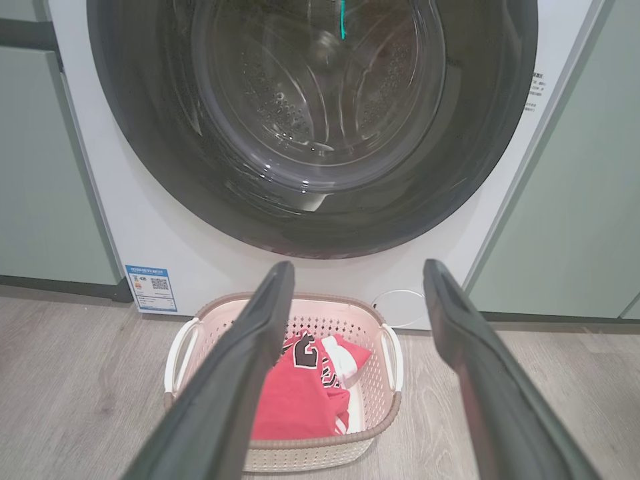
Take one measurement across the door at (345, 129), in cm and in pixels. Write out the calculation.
Actual span ~ 48.2 cm
Opposite edges: (121, 129), (515, 129)
Apparent span = 515 - 121 = 394 px
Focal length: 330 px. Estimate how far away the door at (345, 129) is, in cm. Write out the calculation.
Distance from the camera = focal length * actual span / apparent span = 330 * 48.2 / 394 = 40.4 cm
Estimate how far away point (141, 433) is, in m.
0.481
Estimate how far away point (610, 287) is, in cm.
70.7
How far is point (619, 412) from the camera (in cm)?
66.9
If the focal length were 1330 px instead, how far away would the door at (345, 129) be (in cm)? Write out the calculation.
Distance from the camera = focal length * actual span / apparent span = 1330 * 48.2 / 394 = 162.7 cm
